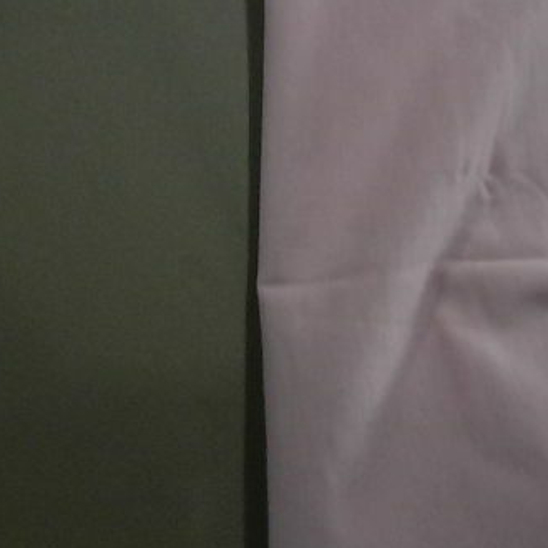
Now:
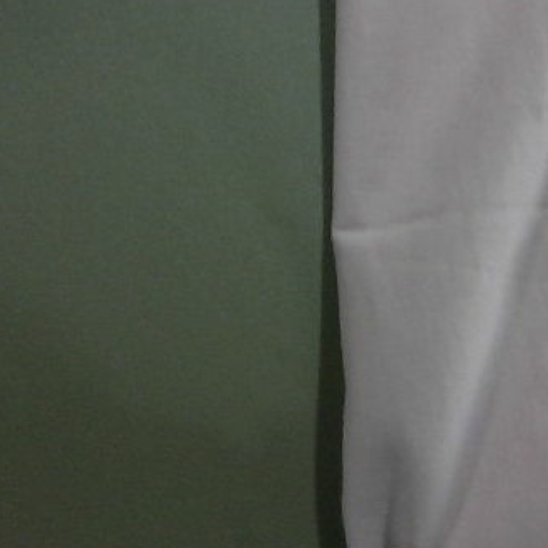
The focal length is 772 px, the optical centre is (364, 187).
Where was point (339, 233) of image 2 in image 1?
[262, 287]
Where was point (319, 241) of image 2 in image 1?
[242, 297]
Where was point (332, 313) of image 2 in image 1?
[254, 366]
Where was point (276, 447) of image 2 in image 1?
[196, 496]
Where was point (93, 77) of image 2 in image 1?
[27, 140]
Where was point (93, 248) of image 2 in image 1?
[23, 304]
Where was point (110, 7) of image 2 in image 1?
[45, 73]
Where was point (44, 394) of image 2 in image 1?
out of view
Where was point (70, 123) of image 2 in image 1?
[4, 184]
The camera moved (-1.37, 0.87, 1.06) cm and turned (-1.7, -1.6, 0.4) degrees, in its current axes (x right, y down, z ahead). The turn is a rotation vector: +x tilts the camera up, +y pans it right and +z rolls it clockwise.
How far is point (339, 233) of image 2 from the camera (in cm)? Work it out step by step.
Same point in image 1: (262, 287)
Lens distortion: small
Corrected for the turn = (262, 287) rotated by (1.7, 1.6, -0.4) degrees = (285, 264)
Shift in x = 285 - 339 = -54 px
Pixels from centre = 285 - 364 = -79 px
Depth = (focal length * move right - pixels from centre * move ahead) / shift = (772 * (-1.37) - (-79) * 1.06) / (-54) = (-1057.64 - (-83.74)) / (-54) = -973.9 / (-54) = 18.0 cm
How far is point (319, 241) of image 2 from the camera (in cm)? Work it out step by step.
Same point in image 1: (242, 297)
Lens distortion: small
Corrected for the turn = (242, 297) rotated by (1.7, 1.6, -0.4) degrees = (265, 274)
Shift in x = 265 - 319 = -54 px
Pixels from centre = 265 - 364 = -99 px
Depth = (focal length * move right - pixels from centre * move ahead) / shift = (772 * (-1.37) - (-99) * 1.06) / (-54) = (-1057.64 - (-104.94)) / (-54) = -952.7 / (-54) = 17.6 cm
